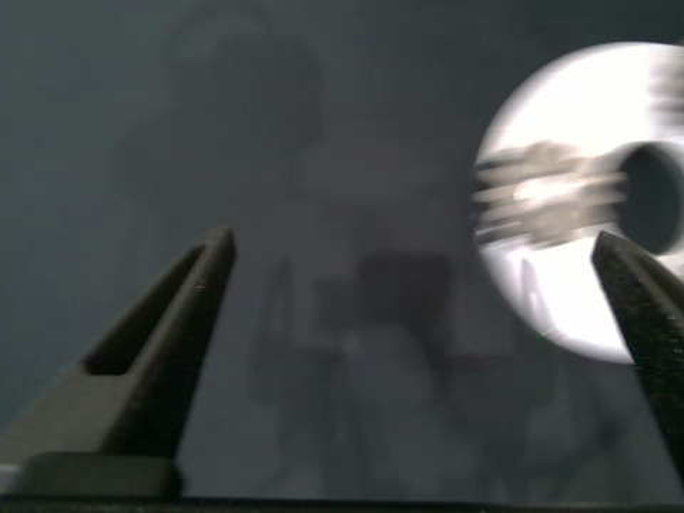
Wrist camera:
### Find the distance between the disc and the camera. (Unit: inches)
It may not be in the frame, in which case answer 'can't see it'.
7.5

